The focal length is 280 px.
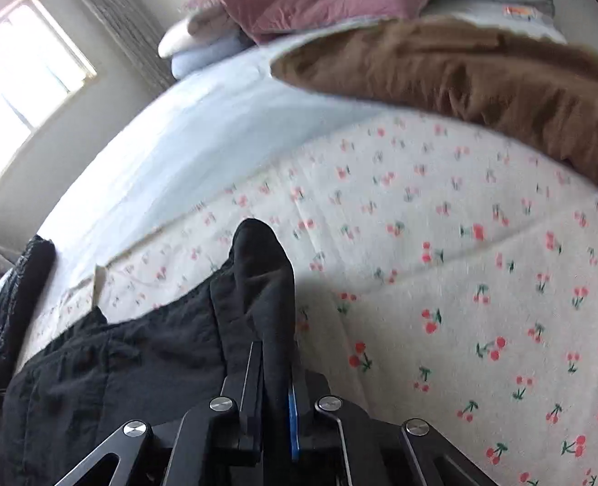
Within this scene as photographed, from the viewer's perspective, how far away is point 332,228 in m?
0.21

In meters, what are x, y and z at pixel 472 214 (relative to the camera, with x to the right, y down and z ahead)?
(0.126, -0.024, 0.176)

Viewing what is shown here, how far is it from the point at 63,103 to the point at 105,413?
229.2 centimetres

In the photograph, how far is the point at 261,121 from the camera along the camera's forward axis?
1.307ft

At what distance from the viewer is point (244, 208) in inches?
10.64

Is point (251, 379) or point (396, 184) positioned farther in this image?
point (396, 184)

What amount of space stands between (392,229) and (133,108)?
2.31 metres

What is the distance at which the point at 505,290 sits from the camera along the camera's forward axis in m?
0.14

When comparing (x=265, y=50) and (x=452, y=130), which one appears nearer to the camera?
(x=452, y=130)

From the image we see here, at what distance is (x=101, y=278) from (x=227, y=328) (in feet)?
0.84

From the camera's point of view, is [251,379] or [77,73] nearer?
[251,379]

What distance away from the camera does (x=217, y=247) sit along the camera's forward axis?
24.9cm

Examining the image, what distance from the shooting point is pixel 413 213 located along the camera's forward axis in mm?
195

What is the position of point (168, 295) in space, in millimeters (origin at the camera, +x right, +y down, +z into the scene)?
(-120, 47, 236)

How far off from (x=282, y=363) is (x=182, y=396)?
0.10m

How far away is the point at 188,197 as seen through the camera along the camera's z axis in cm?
33.5

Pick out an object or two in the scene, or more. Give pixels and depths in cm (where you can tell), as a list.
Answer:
- cherry-print white bedsheet [481,276]: 14.8 cm
- brown fleece blanket [504,80]
- pale blue sheet [194,139]: 47.7 cm

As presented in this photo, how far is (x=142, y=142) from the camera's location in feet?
2.24
